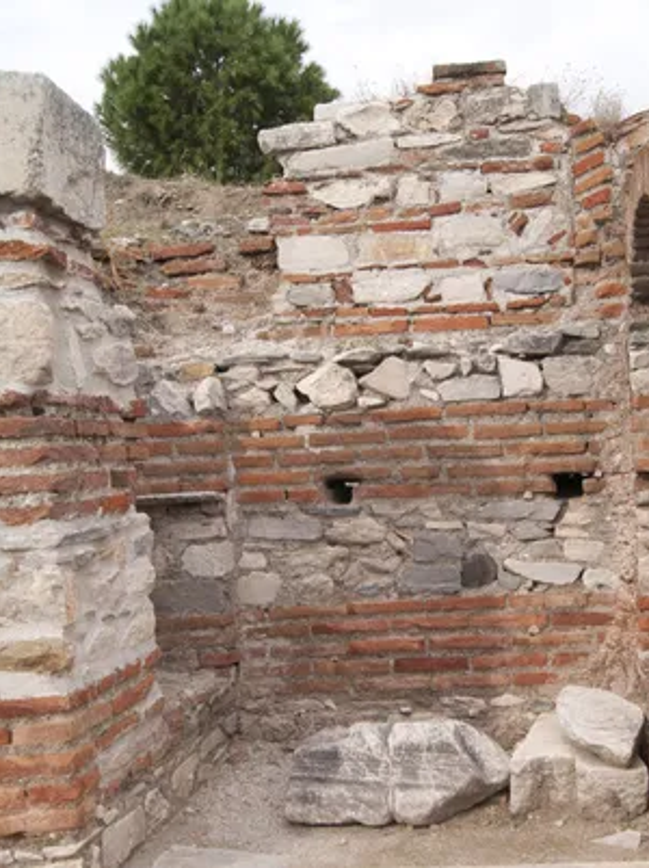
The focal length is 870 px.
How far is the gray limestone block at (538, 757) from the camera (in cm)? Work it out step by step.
Edges: (544, 713), (543, 809)
True span ~ 37.7 cm
Apparent span = sqrt((544 - 543)**2 + (809 - 713)**2) = 96 px
Depth = focal length * true span / apparent span = 870 * 37.7 / 96 = 341.7 cm
